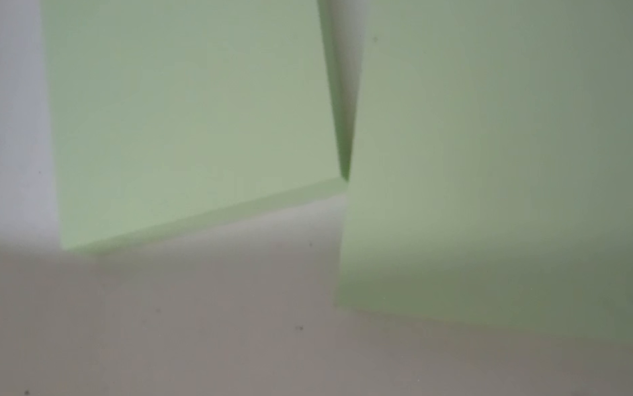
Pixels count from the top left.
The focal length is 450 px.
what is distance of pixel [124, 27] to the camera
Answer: 17.1 centimeters.
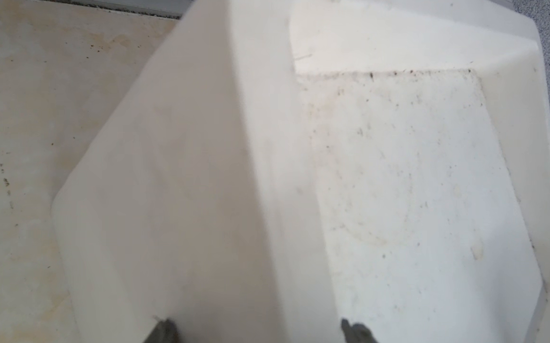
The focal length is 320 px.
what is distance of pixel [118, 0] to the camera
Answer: 32.4 centimeters.
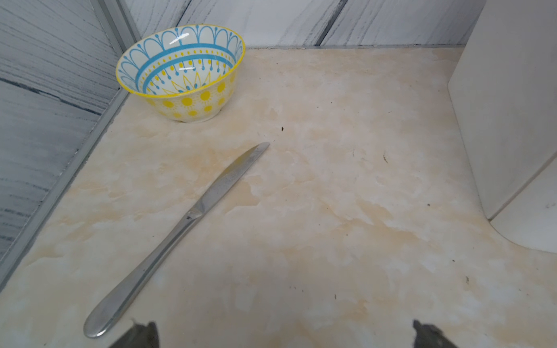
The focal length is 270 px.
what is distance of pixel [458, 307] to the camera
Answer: 17.0 centimeters.
